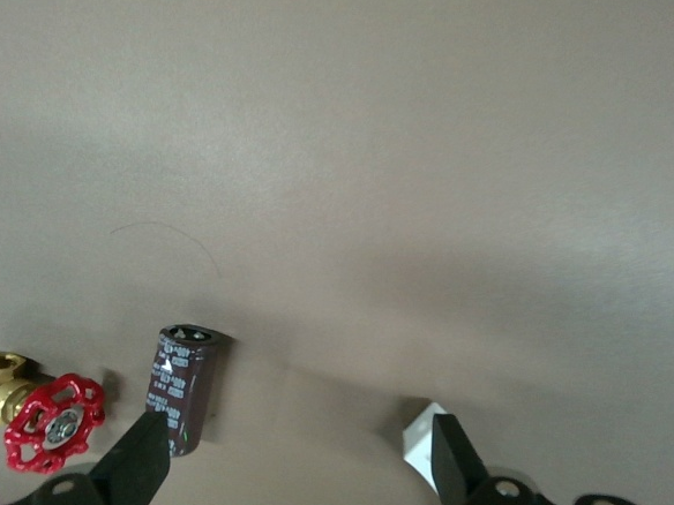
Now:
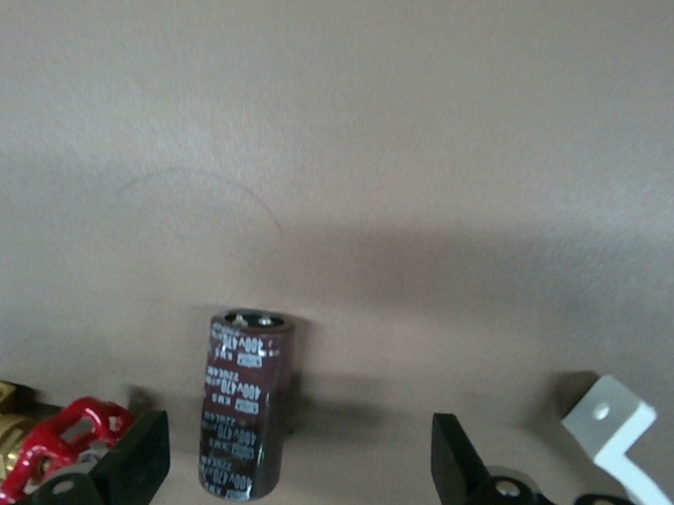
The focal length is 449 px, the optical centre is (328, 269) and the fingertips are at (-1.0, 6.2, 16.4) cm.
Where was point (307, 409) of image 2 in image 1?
[226, 401]
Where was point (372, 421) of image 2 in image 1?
[270, 415]
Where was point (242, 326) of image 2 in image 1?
[180, 338]
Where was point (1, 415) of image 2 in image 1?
[14, 378]
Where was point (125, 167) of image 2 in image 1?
[116, 217]
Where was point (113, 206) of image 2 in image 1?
[106, 243]
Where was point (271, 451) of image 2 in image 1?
[192, 425]
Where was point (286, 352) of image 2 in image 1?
[209, 359]
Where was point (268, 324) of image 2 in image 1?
[199, 338]
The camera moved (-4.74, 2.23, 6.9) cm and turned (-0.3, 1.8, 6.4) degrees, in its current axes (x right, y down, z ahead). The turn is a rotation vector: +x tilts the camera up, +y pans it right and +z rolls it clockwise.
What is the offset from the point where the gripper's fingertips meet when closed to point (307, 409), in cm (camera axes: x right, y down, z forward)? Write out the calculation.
In image 1: (226, 401)
Lens distortion: small
Without the rotation = (226, 401) rotated by (0.3, -1.8, -6.4) degrees = (227, 411)
Disparity in x = 227 - 307 = -80 px
Pixels from centre = 227 - 328 = -101 px
Depth = (focal length × move right - pixels from centre × move ahead) / disparity = (449 × (-4.74) - (-101) × 6.9) / (-80) = (-2128.26 - (-696.9)) / (-80) = -1431.36 / (-80) = 17.9 cm
Right of the camera = (x - centre x) × depth / focal length = (307 - 328) × 17.9 / 449 = -0.8 cm
Down from the camera = (y - centre y) × depth / focal length = (409 - 269) × 17.9 / 449 = 5.6 cm
From the fingertips = (right, down, depth) - fingertips = (-0.8, 5.6, 17.9) - (-1.0, 6.2, 16.4) = (0.2, -0.6, 1.5) cm
Would the fingertips close on that exact spot? no
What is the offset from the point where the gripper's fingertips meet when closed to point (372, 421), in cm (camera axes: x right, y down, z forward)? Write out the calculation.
In image 1: (270, 415)
Lens distortion: small
Without the rotation = (270, 415) rotated by (0.3, -1.8, -6.4) degrees = (272, 419)
Disparity in x = 272 - 372 = -100 px
Pixels from centre = 272 - 328 = -56 px
Depth = (focal length × move right - pixels from centre × move ahead) / disparity = (449 × (-4.74) - (-56) × 6.9) / (-100) = (-2128.26 - (-386.4)) / (-100) = -1741.86 / (-100) = 17.4 cm
Right of the camera = (x - centre x) × depth / focal length = (372 - 328) × 17.4 / 449 = 1.7 cm
Down from the camera = (y - centre y) × depth / focal length = (421 - 269) × 17.4 / 449 = 5.9 cm
From the fingertips = (right, down, depth) - fingertips = (1.7, 5.9, 17.4) - (-1.0, 6.2, 16.4) = (2.7, -0.3, 1.0) cm
Would the fingertips close on that exact spot? maybe
